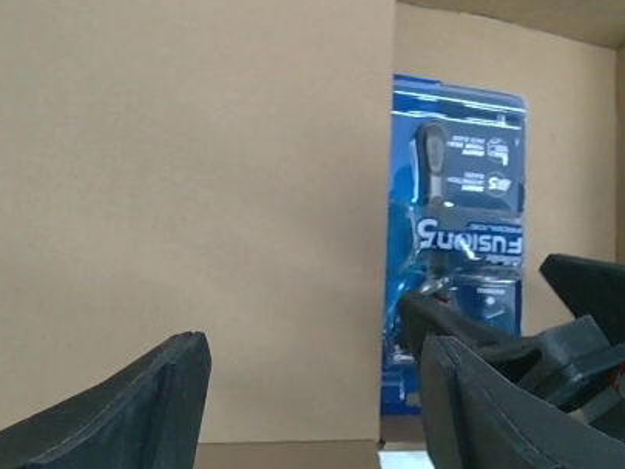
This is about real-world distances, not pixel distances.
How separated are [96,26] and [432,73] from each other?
7.95 inches

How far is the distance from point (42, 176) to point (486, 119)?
0.844 ft

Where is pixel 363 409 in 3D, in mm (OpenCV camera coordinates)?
(24, 82, 277)

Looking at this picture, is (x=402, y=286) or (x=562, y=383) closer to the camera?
(x=562, y=383)

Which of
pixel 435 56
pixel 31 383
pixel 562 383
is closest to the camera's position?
pixel 562 383

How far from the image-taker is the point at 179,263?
26.0 cm

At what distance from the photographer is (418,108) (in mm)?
365

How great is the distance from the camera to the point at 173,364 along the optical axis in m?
0.120

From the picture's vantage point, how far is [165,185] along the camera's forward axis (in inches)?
10.29

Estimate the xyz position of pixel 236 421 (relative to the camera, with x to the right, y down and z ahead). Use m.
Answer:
(-0.033, 0.081, 0.259)

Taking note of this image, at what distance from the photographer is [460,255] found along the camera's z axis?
336mm

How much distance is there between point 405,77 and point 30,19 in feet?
0.673

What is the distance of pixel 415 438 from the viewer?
29.4 cm

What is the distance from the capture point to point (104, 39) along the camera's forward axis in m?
0.259

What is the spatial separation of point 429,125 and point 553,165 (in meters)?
0.094

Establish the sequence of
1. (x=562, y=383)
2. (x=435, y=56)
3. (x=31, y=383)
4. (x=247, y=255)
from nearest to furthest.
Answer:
(x=562, y=383) → (x=31, y=383) → (x=247, y=255) → (x=435, y=56)

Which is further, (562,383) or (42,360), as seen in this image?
(42,360)

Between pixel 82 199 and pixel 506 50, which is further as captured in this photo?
pixel 506 50

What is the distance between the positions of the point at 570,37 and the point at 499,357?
288 millimetres

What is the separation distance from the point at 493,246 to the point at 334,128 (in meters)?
0.119

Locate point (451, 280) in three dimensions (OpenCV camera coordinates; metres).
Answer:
(0.079, 0.026, 0.340)

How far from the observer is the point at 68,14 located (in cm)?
25.5

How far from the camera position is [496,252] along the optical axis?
33.9cm
